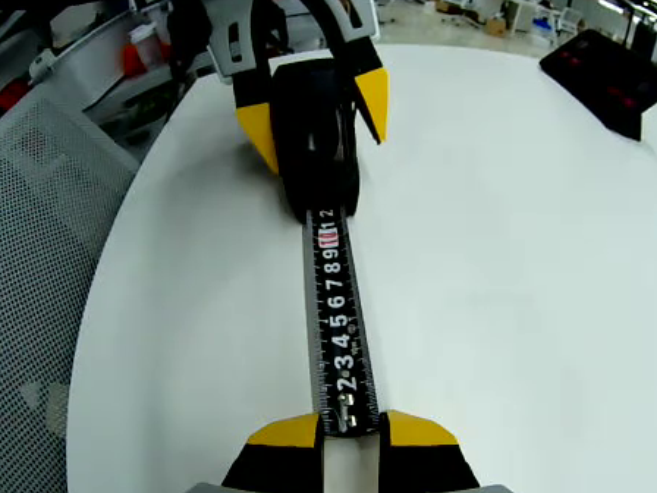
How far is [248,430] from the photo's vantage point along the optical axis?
123mm

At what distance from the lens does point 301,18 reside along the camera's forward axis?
94.0 centimetres

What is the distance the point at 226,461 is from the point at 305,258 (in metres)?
0.11

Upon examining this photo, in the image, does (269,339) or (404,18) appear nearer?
(269,339)

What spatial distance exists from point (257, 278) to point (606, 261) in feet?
0.76

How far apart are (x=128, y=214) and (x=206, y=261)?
0.12 metres

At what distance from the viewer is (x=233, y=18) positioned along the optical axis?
5.76 inches

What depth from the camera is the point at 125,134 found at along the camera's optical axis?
3.931ft

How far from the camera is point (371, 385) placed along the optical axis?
12.1 cm

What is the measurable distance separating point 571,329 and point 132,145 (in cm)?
162.8

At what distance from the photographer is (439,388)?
4.97 inches

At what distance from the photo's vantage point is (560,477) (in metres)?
0.09

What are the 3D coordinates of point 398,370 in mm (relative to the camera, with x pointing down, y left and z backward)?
(58, -32, -134)

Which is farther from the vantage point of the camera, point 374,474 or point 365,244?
point 365,244

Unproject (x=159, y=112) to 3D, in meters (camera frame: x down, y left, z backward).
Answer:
(-0.603, 0.765, -1.153)

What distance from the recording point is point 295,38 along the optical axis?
2.863 feet

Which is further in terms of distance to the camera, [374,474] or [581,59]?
[581,59]

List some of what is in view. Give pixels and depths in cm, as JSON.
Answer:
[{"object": "blade", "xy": [338, 327], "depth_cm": 13.9}]
